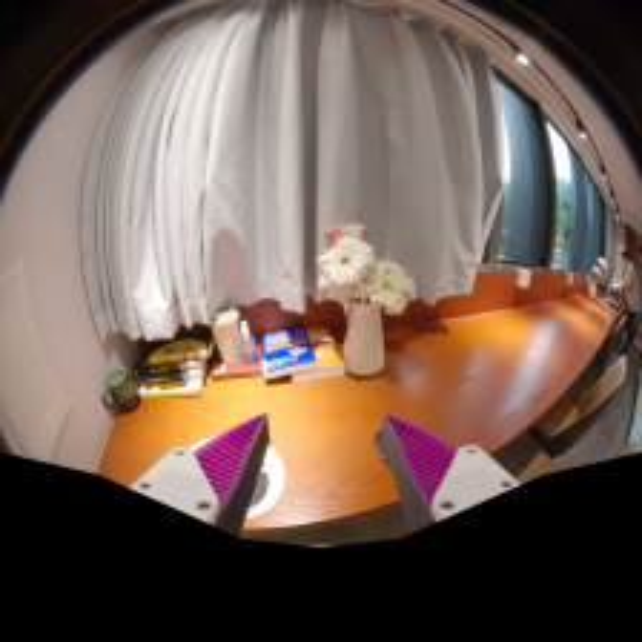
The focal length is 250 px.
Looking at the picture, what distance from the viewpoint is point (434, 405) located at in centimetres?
56.4

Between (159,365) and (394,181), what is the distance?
2.953ft

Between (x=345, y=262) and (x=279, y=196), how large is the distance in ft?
0.742

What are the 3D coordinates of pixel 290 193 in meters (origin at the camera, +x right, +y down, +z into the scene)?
(-0.070, -0.290, 0.520)

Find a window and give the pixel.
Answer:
[534,173]

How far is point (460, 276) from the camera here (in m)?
0.756

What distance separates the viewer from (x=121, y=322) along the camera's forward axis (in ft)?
1.639

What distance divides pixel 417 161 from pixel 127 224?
2.576 ft

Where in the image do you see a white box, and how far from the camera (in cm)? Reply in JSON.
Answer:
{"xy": [230, 339], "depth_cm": 66.9}

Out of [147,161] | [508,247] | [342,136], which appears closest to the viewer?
[147,161]

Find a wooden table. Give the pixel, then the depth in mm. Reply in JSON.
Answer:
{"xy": [431, 388], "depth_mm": 620}

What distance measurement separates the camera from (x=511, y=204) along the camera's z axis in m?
0.921

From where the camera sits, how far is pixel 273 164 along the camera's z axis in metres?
0.574

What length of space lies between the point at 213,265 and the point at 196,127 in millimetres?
356

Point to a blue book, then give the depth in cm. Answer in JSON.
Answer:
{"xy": [288, 356], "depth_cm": 68.7}

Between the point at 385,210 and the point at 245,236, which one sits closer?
the point at 245,236

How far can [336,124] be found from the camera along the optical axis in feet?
1.628

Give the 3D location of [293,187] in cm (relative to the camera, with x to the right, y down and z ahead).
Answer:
(-6.3, -30.1, 51.3)

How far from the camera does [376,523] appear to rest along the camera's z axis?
2.662 ft

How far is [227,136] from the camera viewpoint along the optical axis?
43.0 centimetres

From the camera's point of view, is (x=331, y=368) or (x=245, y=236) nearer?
(x=245, y=236)
